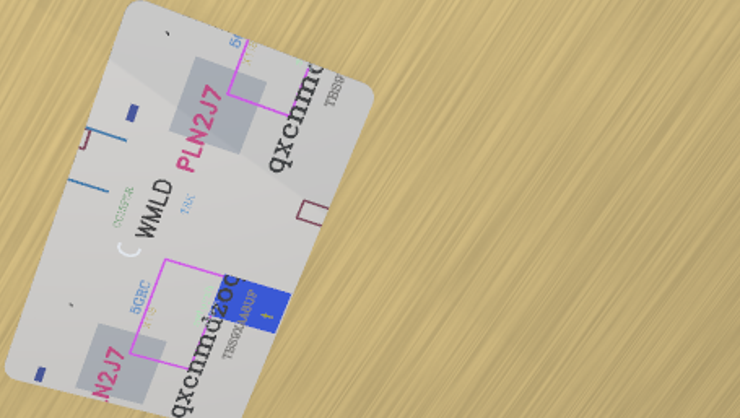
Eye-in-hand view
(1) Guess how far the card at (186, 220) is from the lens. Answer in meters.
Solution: ~0.191 m.
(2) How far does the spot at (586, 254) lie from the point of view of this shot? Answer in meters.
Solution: ~0.220 m.
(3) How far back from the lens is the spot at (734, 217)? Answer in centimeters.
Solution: ~22.6 cm.
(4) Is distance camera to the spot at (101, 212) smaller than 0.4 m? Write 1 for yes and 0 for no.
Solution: 1
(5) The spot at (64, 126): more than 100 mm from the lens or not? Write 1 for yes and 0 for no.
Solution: 1
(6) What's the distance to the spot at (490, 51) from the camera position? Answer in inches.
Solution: ~7.8 in.
